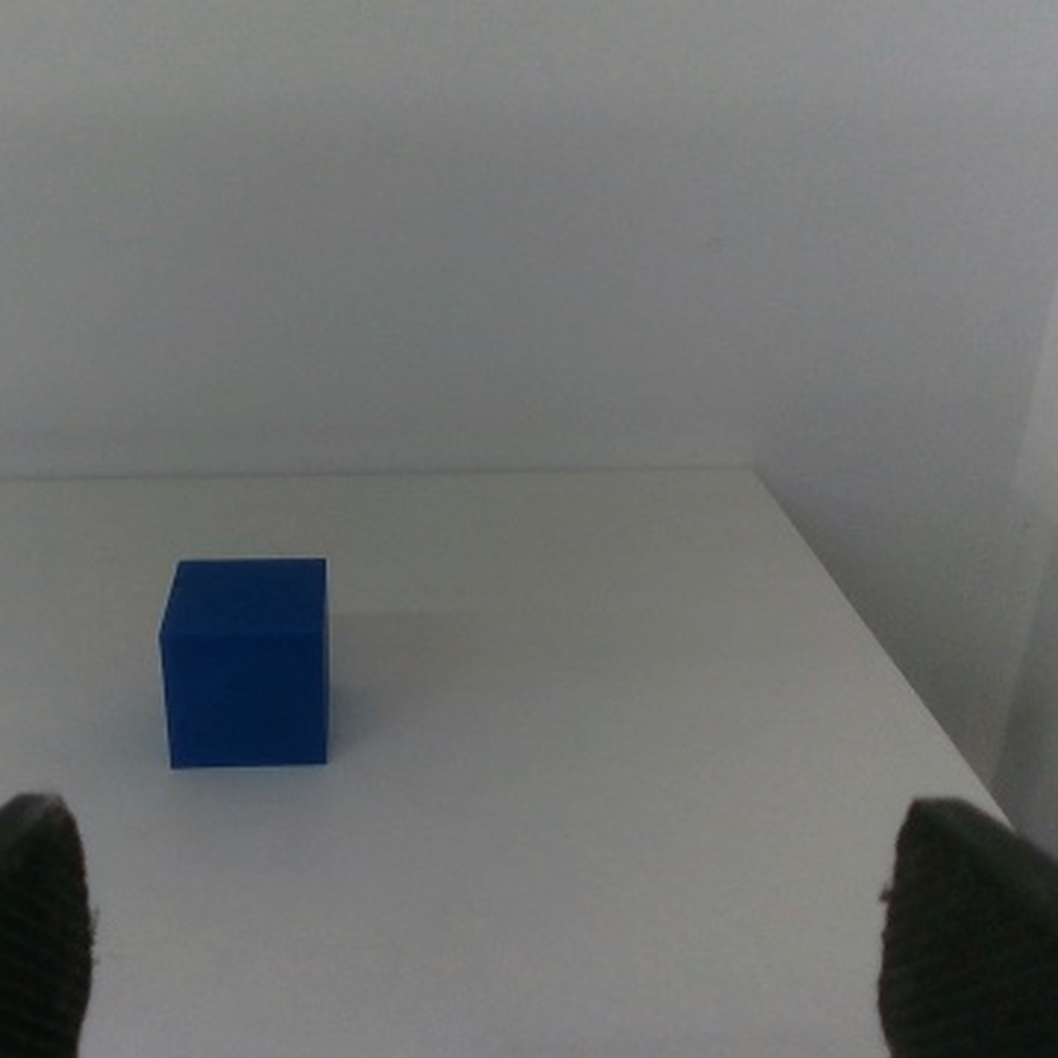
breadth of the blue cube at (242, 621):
2.0 inches
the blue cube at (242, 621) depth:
16.1 inches
